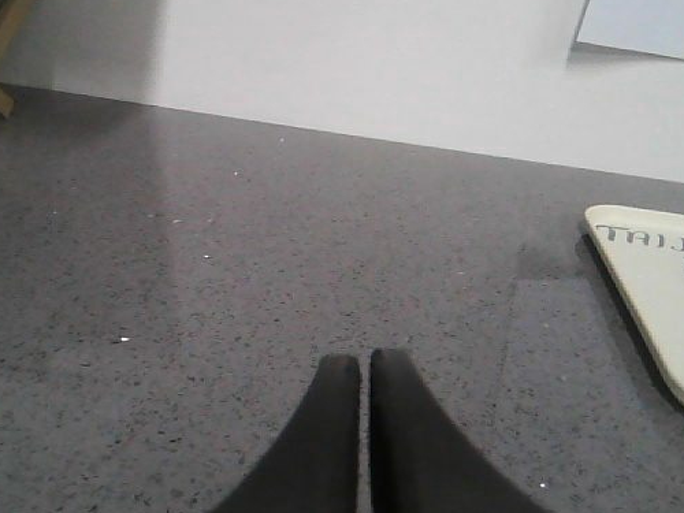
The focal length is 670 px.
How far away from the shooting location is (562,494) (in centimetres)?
25.6

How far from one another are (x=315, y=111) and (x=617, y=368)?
428 millimetres

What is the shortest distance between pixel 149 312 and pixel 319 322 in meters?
0.082

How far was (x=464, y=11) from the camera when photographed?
624 millimetres

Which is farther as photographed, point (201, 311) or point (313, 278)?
point (313, 278)

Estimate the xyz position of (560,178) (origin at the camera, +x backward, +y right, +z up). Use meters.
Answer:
(-0.626, 0.204, 0.073)

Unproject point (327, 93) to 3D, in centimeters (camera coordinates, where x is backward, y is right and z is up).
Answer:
(-67.0, -1.5, 16.3)

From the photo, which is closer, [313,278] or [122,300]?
[122,300]

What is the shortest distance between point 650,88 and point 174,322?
1.712ft

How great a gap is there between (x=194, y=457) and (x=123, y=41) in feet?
1.739

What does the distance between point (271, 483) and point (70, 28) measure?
68.6cm

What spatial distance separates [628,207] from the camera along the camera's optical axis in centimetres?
53.4

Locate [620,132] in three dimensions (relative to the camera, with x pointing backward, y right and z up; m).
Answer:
(-0.656, 0.274, 0.123)

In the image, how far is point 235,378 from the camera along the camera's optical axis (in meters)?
0.292

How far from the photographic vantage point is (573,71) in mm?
636

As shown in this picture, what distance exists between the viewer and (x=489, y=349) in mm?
342

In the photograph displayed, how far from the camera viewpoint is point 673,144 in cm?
65.6

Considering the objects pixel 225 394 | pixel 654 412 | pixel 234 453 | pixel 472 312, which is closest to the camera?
pixel 234 453

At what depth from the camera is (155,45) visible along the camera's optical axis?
2.175 ft

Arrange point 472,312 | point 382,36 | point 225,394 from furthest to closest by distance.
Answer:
point 382,36
point 472,312
point 225,394

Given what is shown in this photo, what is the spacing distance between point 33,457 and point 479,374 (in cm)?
19.0

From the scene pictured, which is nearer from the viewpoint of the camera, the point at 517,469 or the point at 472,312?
the point at 517,469

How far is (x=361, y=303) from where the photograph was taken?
367mm
